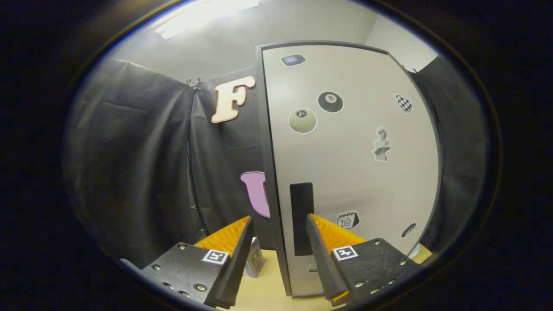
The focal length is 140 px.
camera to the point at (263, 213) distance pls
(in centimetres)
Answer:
It's 65.3 cm away.
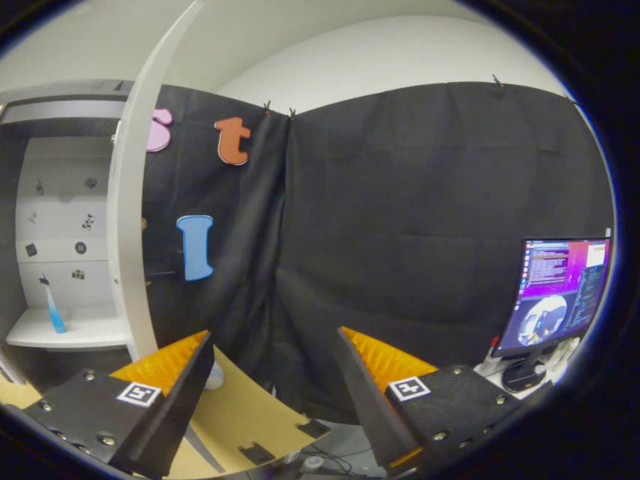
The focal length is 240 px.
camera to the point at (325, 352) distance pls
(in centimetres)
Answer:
It's 105.1 cm away.
